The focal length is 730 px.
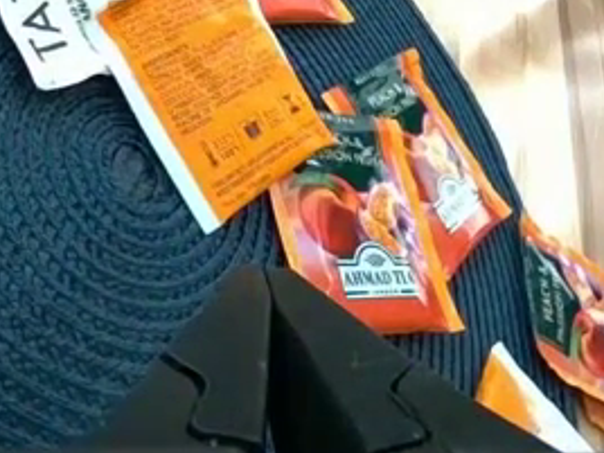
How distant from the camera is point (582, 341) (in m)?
0.296

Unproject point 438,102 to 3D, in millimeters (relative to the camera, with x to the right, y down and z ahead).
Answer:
(54, -50, 300)

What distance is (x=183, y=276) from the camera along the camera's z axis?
0.600ft

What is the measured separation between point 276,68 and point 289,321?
151mm

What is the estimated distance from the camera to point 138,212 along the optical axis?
0.591 ft

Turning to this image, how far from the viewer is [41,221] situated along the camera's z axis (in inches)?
6.28

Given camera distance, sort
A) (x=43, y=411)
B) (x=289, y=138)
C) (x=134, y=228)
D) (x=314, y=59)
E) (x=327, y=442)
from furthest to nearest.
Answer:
(x=314, y=59) > (x=289, y=138) > (x=134, y=228) > (x=43, y=411) > (x=327, y=442)

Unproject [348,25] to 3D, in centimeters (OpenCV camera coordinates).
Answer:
(1.7, -7.8, 28.2)

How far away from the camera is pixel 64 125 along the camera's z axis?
0.571 feet

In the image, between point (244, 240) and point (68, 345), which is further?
point (244, 240)

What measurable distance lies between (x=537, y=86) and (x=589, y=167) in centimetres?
4.9

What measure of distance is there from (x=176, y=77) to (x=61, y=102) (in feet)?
0.116

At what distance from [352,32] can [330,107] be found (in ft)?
0.161

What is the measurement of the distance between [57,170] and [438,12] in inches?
9.23

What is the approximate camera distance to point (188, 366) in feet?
0.238

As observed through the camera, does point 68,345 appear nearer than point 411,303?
Yes

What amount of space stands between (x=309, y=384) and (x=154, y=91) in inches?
5.22

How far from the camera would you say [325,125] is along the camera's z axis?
233mm

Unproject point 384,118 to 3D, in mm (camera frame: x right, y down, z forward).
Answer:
(29, -40, 269)

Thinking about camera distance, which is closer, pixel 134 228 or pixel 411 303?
pixel 134 228

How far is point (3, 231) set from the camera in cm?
15.2

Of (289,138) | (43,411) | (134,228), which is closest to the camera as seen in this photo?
(43,411)

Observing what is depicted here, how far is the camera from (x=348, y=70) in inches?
10.65
